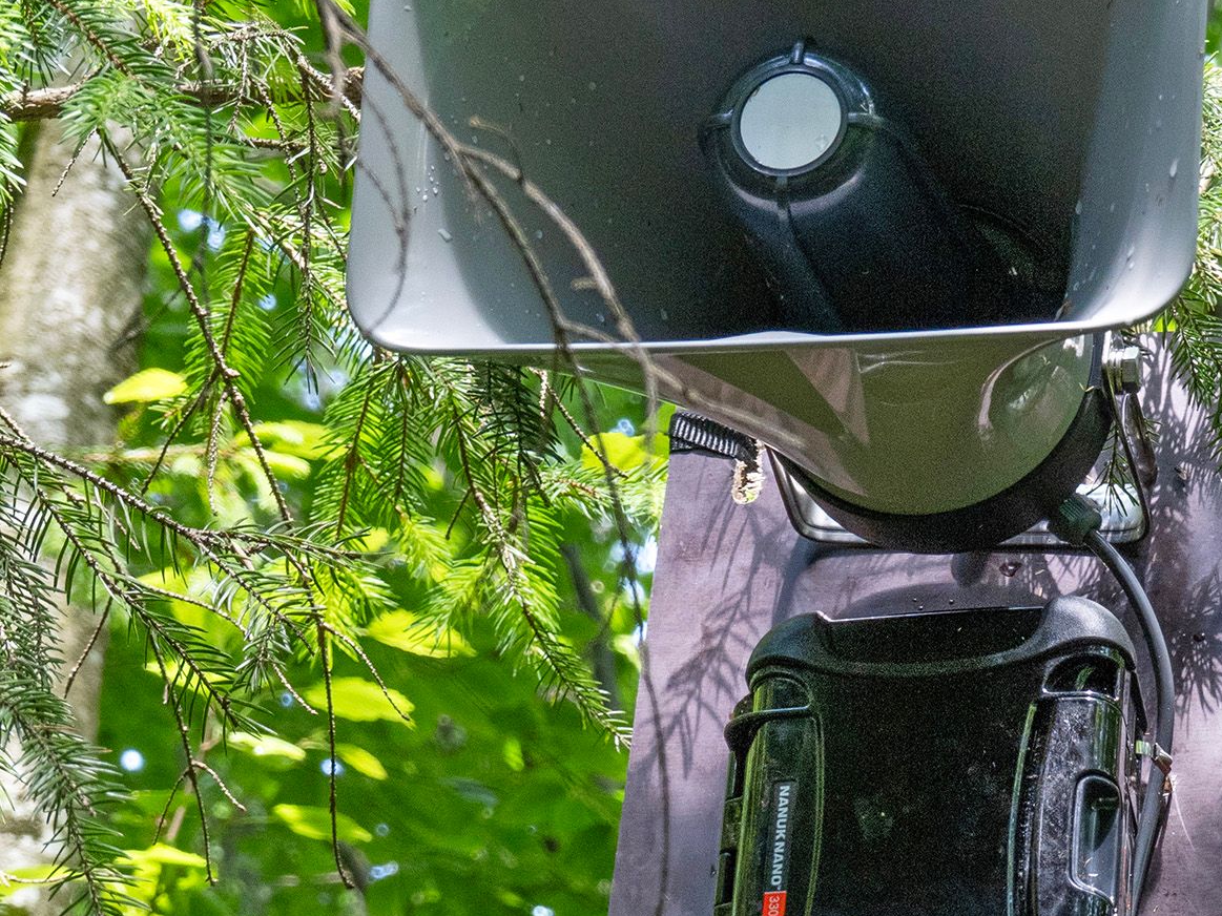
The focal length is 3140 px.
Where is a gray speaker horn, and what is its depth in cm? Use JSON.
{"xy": [800, 160], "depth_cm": 87.7}
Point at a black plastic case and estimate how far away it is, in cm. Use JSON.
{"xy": [925, 890], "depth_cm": 89.1}
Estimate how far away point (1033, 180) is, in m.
0.91
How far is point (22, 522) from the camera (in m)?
0.96
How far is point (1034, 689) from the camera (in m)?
0.91
